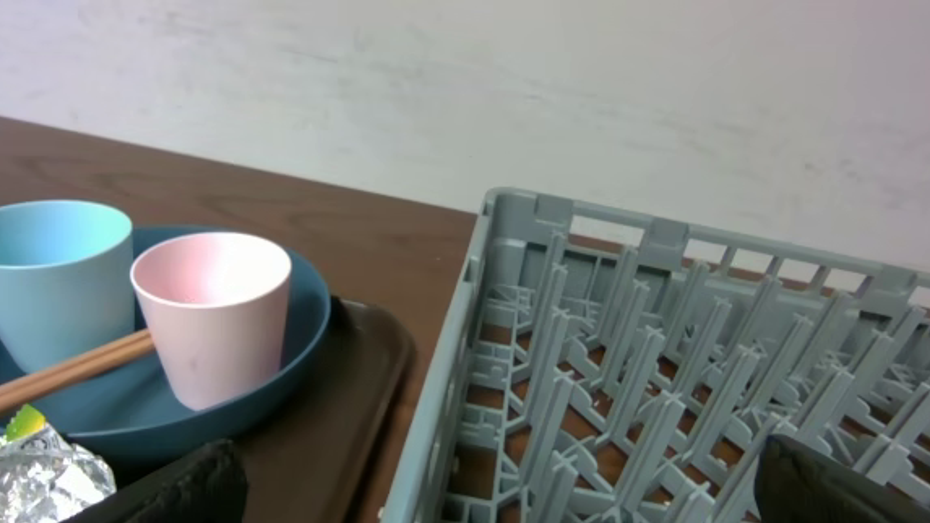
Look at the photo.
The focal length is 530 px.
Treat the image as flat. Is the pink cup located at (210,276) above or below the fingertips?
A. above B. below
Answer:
A
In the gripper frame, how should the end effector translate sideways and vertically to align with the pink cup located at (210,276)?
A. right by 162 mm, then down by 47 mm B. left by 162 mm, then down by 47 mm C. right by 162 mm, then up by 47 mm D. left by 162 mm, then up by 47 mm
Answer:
B
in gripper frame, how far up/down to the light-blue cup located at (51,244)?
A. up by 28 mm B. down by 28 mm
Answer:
B
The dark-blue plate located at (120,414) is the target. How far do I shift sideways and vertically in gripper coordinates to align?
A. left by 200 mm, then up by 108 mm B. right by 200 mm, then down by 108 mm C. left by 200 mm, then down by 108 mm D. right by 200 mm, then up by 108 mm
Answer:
C
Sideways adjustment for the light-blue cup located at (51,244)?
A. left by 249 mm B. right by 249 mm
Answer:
A
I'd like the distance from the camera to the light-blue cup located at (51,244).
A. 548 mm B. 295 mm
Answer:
B
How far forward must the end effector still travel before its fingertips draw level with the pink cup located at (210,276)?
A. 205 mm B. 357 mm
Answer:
A
